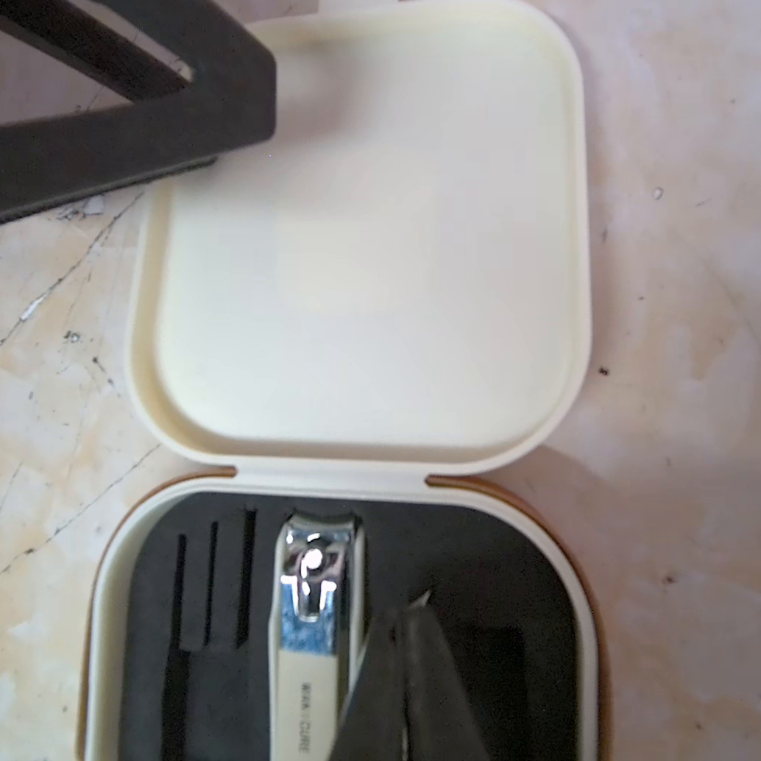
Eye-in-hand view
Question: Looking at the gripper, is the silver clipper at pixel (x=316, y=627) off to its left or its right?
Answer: left

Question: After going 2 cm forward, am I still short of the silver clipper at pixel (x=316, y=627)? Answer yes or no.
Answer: no

